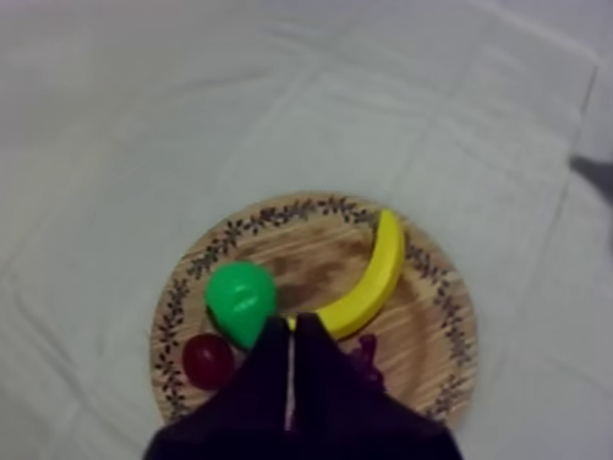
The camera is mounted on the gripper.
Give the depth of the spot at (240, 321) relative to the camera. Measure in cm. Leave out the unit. 42.4
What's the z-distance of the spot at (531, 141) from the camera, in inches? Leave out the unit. 20.8
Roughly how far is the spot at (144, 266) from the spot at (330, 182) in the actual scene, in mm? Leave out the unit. 233
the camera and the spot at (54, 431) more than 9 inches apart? Yep.
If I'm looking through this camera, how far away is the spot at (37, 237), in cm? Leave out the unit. 55.7
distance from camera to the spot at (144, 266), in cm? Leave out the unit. 52.1
